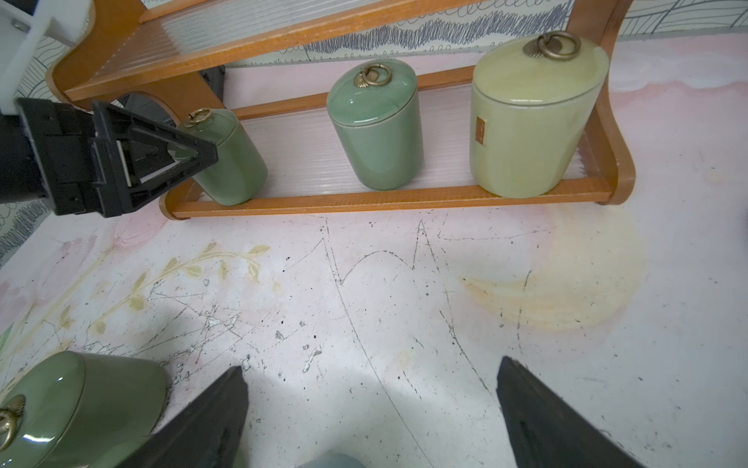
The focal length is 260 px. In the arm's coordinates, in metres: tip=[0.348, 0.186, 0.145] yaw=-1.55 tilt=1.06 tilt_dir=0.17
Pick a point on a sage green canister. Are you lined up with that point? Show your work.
Sage green canister: pixel (232, 181)
Spot straight below the gripper: (412, 396)
Offset right in the image ~ -0.175 m
Offset up in the image ~ 0.185 m
Image right, in the arm's axes = (cos(yaw), sin(yaw)) = (cos(-1.55), sin(-1.55)) = (0.021, -1.000)
Image up, in the arm's axes = (-sin(yaw), cos(yaw)) = (1.000, 0.021)
Move = offset right * image right + offset up * image up = -0.175 * (0.021, -1.000) + 0.185 * (1.000, 0.021) = (0.181, 0.179) m
New position = tip + move = (0.348, 0.186) + (0.181, 0.179) = (0.529, 0.365) m
Distance to move = sqrt(0.181**2 + 0.179**2) = 0.255 m
Lined up (within 0.02 m)? 0.255 >= 0.02, so no
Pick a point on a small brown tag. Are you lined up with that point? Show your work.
Small brown tag: pixel (479, 122)
Spot straight below the gripper: (412, 396)
Offset right in the image ~ 0.072 m
Offset up in the image ~ 0.160 m
Image right, in the arm's axes = (cos(yaw), sin(yaw)) = (cos(-1.55), sin(-1.55)) = (0.021, -1.000)
Image up, in the arm's axes = (-sin(yaw), cos(yaw)) = (1.000, 0.021)
Move = offset right * image right + offset up * image up = 0.072 * (0.021, -1.000) + 0.160 * (1.000, 0.021) = (0.162, -0.069) m
New position = tip + move = (0.348, 0.186) + (0.162, -0.069) = (0.510, 0.117) m
Distance to move = sqrt(0.162**2 + (-0.069)**2) = 0.176 m
Lined up (within 0.02 m)? 0.176 >= 0.02, so no
